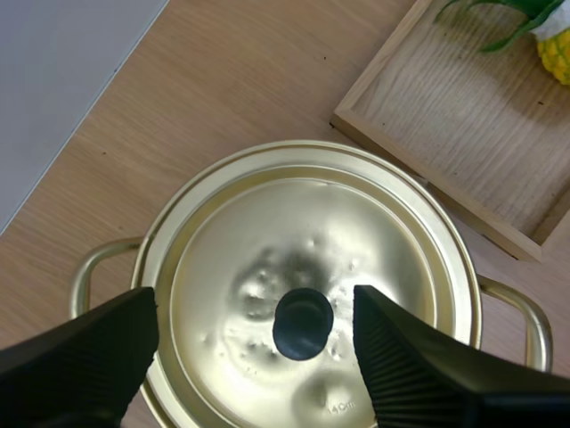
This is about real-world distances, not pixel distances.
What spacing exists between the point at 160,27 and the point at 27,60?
102 millimetres

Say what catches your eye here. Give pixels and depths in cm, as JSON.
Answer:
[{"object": "black knob", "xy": [303, 323], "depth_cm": 13.9}]

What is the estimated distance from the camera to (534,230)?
0.23 meters

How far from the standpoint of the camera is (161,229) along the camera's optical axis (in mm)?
170

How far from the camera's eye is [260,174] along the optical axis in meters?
0.17

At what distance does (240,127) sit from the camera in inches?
9.67

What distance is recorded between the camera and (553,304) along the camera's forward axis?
0.23m

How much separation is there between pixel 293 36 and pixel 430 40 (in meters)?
0.09

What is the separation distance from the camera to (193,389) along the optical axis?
17.4 cm

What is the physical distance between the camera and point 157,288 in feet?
0.56

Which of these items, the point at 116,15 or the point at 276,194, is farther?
the point at 116,15

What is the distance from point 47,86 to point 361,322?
27.5 centimetres

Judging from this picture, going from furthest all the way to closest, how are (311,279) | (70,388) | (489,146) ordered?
(489,146) > (311,279) > (70,388)

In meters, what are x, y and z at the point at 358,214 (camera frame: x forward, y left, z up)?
(0.170, -0.033, -0.001)

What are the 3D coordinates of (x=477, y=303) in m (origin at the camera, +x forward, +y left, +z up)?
(0.162, -0.088, -0.043)

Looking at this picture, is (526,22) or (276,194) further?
(526,22)

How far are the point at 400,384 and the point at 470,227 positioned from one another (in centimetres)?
19.1

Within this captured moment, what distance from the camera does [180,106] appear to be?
24.8 cm
